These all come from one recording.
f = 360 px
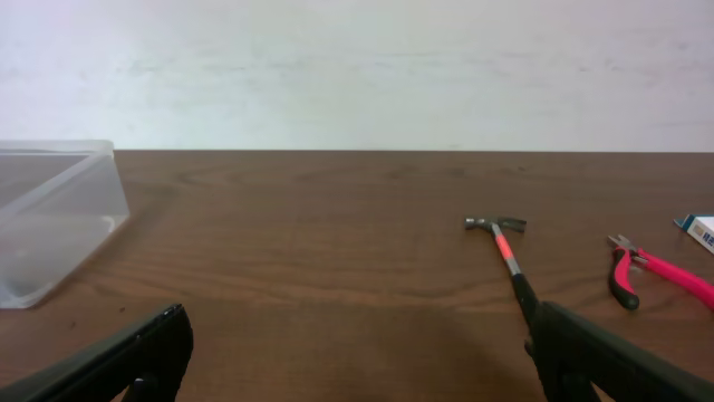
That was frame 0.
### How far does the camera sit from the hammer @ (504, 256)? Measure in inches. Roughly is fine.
14 in

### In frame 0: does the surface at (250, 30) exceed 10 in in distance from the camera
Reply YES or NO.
YES

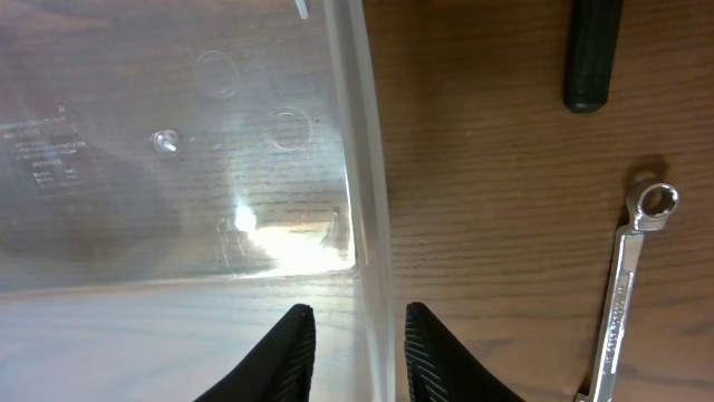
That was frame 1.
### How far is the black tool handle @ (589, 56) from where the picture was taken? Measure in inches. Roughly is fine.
6 in

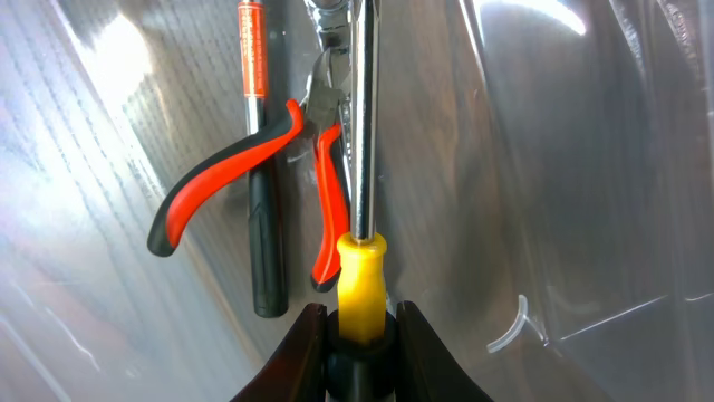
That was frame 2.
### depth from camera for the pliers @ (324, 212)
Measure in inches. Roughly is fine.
7 in

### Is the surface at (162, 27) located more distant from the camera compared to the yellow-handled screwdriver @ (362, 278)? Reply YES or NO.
YES

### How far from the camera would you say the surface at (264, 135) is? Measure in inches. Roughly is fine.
6 in

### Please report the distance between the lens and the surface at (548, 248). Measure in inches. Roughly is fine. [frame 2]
8 in

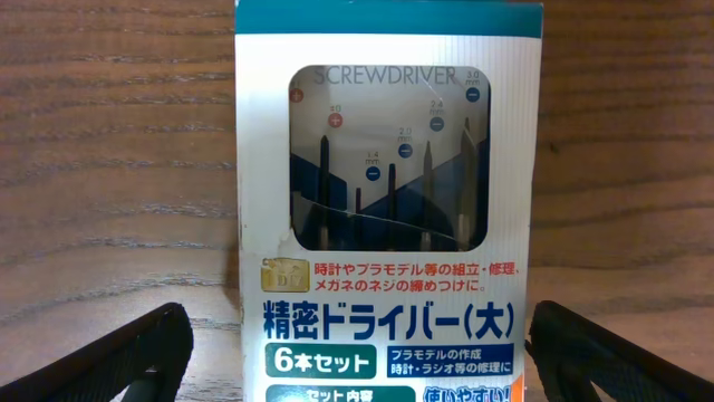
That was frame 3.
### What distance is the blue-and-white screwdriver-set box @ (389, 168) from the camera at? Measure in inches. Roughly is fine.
4 in

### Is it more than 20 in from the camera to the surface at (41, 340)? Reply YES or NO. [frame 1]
NO

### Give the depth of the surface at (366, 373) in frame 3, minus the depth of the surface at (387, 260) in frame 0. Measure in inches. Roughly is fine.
-11 in

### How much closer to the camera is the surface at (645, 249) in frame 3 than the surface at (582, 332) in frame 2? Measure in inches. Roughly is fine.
4 in

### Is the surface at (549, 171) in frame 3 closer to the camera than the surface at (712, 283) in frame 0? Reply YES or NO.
YES

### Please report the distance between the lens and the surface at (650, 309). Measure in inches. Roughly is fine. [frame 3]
5 in

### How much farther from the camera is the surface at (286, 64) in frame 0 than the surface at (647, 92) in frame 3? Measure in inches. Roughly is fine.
17 in

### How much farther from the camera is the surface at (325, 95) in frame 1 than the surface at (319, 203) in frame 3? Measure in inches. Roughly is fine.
3 in

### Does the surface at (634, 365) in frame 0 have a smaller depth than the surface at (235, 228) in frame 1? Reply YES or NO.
YES

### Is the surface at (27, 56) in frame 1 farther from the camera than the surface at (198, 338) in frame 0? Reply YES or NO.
NO

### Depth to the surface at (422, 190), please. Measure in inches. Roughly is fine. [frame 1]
7 in

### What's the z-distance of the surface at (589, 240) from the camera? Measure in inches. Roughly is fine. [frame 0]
15 in

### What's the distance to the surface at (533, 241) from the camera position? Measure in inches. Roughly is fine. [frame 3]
4 in

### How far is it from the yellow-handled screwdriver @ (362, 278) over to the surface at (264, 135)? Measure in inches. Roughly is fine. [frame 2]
3 in

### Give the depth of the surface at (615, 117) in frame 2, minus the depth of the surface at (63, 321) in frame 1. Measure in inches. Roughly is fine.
-2 in

